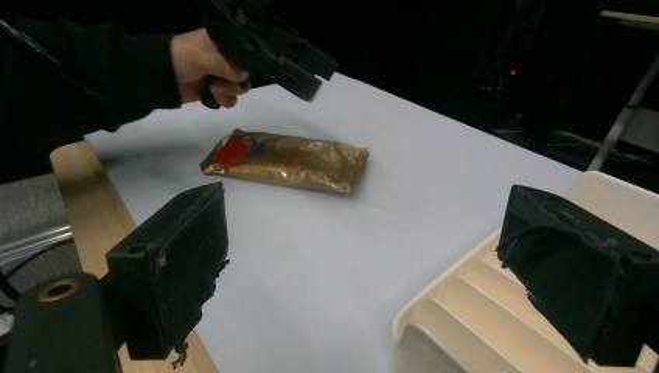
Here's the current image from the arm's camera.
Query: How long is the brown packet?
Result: It comes to about 19.1 cm.
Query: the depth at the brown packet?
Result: Looks like 40.7 cm.
